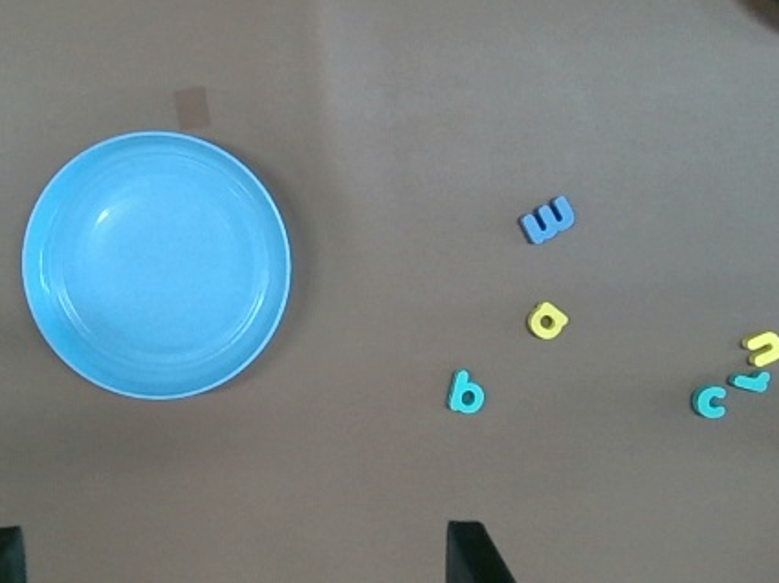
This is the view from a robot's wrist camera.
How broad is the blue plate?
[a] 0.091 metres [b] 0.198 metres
b

